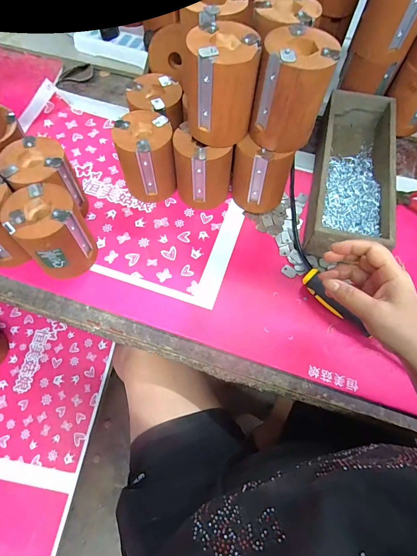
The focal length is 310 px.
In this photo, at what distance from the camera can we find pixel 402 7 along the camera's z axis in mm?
399

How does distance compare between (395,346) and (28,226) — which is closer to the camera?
(395,346)

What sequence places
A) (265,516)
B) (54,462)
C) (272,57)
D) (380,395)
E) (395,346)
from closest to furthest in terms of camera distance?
1. (265,516)
2. (395,346)
3. (272,57)
4. (380,395)
5. (54,462)

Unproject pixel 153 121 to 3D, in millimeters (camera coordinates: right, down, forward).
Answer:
(-75, -212, 422)

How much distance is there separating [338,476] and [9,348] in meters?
0.627

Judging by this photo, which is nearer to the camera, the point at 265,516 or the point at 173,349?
the point at 265,516

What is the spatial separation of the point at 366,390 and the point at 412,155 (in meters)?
0.416

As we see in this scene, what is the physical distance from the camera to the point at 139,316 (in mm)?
405

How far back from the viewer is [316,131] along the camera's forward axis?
21.67 inches

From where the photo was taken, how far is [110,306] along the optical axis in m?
0.411

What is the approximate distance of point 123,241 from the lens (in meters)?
0.450

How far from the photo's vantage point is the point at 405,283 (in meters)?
0.278

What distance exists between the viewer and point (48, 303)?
41.3cm

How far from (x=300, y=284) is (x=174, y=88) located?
12.97 inches

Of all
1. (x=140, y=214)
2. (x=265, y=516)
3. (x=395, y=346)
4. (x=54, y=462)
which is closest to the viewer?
(x=265, y=516)

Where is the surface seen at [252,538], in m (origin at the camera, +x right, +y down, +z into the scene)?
(0.028, 0.166, 0.199)

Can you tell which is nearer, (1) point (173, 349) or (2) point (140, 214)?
(1) point (173, 349)

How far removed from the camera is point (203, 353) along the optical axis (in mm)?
390

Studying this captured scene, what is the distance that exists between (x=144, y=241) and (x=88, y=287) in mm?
100

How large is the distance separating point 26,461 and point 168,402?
328 millimetres

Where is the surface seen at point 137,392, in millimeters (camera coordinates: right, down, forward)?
(-95, 154, 420)

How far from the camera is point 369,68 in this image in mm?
464

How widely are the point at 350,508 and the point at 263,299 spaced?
0.259 metres
